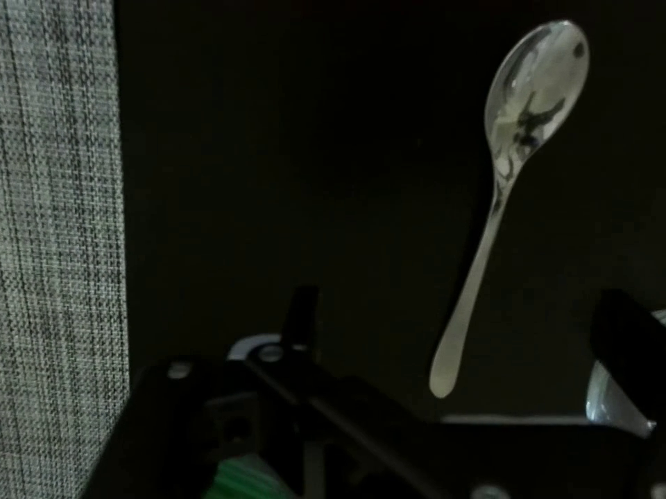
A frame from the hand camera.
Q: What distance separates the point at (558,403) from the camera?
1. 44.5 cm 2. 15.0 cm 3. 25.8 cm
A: 3
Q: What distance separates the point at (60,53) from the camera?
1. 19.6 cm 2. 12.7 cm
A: 1
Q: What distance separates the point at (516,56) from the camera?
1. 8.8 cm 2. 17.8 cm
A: 2
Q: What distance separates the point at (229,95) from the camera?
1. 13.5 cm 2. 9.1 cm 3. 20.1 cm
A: 3
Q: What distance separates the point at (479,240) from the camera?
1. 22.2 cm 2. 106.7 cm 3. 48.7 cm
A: 1
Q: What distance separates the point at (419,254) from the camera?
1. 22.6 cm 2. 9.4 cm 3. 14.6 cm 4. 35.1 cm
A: 1
